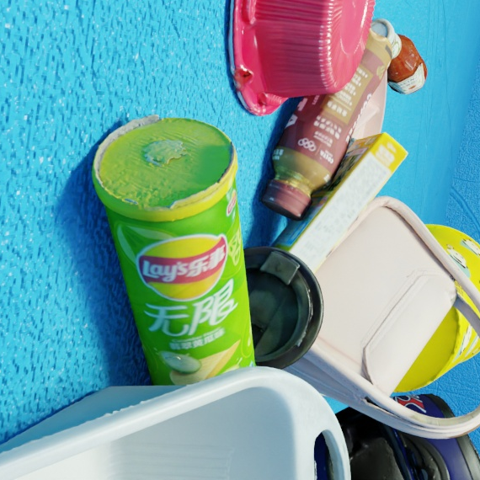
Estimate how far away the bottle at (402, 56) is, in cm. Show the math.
Opposite edges: (386, 19), (409, 94)
True size ≈ 9.6 cm
Size in pixels = √((409 - 386)² + (94 - 19)²) = 78 px
Focal length ≈ 770 px
Distance from the camera = focal length · true size / size in pixels = 770 · 9.6 / 78 = 94.8 cm
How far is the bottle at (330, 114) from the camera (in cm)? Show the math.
Opposite edges: (383, 20), (283, 215)
True size ≈ 19.0 cm
Size in pixels = √((383 - 283)² + (215 - 20)²) = 219 px
Distance from the camera = focal length · true size / size in pixels = 770 · 19.0 / 219 = 66.8 cm
